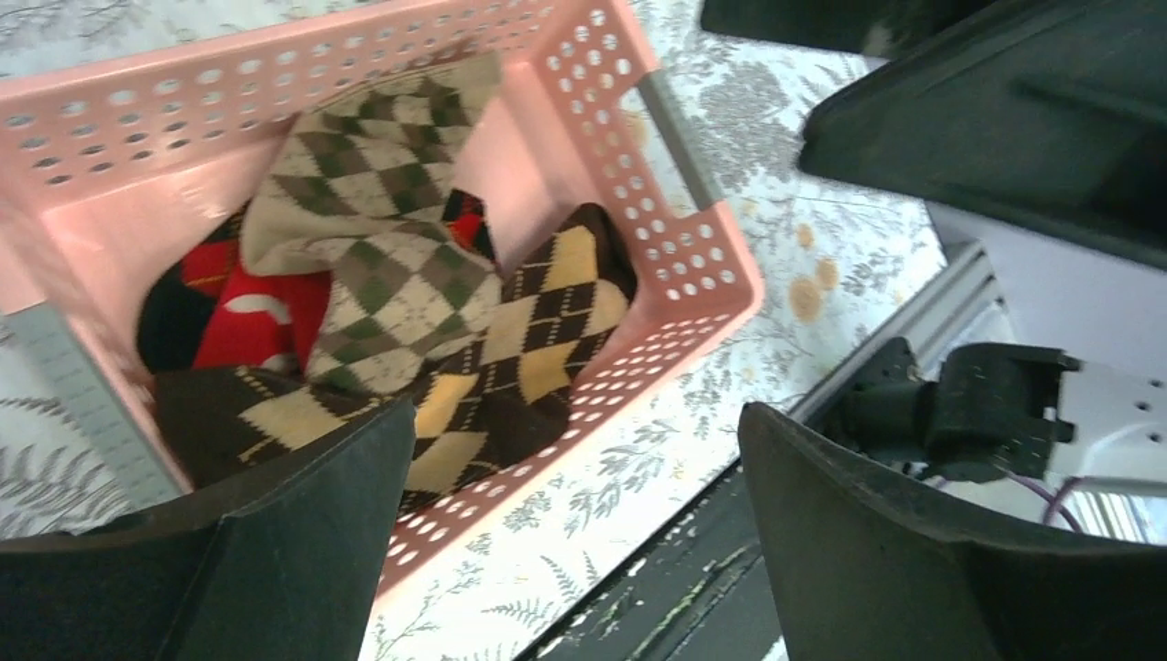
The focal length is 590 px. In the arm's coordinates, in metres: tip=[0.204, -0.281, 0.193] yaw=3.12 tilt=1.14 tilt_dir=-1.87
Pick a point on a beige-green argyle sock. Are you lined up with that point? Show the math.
Beige-green argyle sock: pixel (386, 248)
Where the gripper would land if lowered straight down: (395, 431)
Offset right in the image: about -0.029 m
Offset up in the image: about 0.067 m
Image right, in the arm's axes = (cos(yaw), sin(yaw)) = (cos(3.12), sin(3.12)) = (-1.000, 0.022)
Image up, in the arm's axes = (-sin(yaw), cos(yaw)) = (-0.022, -1.000)
Move = offset right * image right + offset up * image up = -0.029 * (-1.000, 0.022) + 0.067 * (-0.022, -1.000) = (0.028, -0.068) m
New position = tip + move = (0.204, -0.281) + (0.028, -0.068) = (0.232, -0.349) m
Length of the move = sqrt(0.028^2 + (-0.068)^2) = 0.074 m
Lined up (within 0.02 m)? 0.074 >= 0.02, so no
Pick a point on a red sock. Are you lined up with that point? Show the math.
Red sock: pixel (263, 310)
Where the gripper would land if lowered straight down: (395, 431)
Offset right in the image: about -0.067 m
Offset up in the image: about 0.051 m
Image right, in the arm's axes = (cos(yaw), sin(yaw)) = (cos(3.12), sin(3.12)) = (-1.000, 0.022)
Image up, in the arm's axes = (-sin(yaw), cos(yaw)) = (-0.022, -1.000)
Move = offset right * image right + offset up * image up = -0.067 * (-1.000, 0.022) + 0.051 * (-0.022, -1.000) = (0.066, -0.052) m
New position = tip + move = (0.204, -0.281) + (0.066, -0.052) = (0.270, -0.333) m
Length of the move = sqrt(0.066^2 + (-0.052)^2) = 0.084 m
Lined up (within 0.02 m)? 0.084 >= 0.02, so no
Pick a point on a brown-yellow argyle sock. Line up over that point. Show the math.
Brown-yellow argyle sock: pixel (537, 346)
Where the gripper would land if lowered straight down: (395, 431)
Offset right in the image: about 0.075 m
Offset up in the image: about 0.050 m
Image right, in the arm's axes = (cos(yaw), sin(yaw)) = (cos(3.12), sin(3.12)) = (-1.000, 0.022)
Image up, in the arm's axes = (-sin(yaw), cos(yaw)) = (-0.022, -1.000)
Move = offset right * image right + offset up * image up = 0.075 * (-1.000, 0.022) + 0.050 * (-0.022, -1.000) = (-0.076, -0.048) m
New position = tip + move = (0.204, -0.281) + (-0.076, -0.048) = (0.128, -0.329) m
Length of the move = sqrt((-0.076)^2 + (-0.048)^2) = 0.090 m
Lined up already (within 0.02 m)? 0.090 >= 0.02, so no
